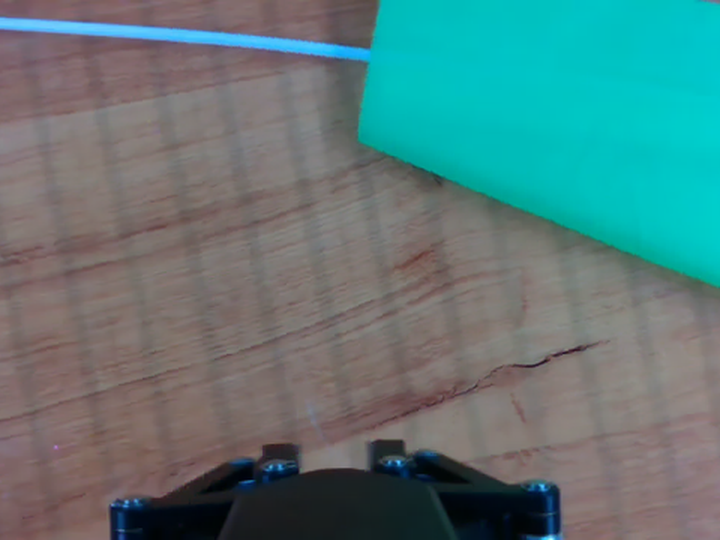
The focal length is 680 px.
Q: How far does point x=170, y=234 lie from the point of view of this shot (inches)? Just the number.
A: 17.4
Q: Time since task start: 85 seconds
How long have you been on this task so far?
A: 85 seconds
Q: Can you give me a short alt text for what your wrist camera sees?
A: A green object and a thin blue line lie on a cracked wooden surface, with a black gripper at the bottom edge.
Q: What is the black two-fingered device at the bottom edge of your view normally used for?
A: Gripping and picking things up
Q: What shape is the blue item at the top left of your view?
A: Long, thin and slightly curved
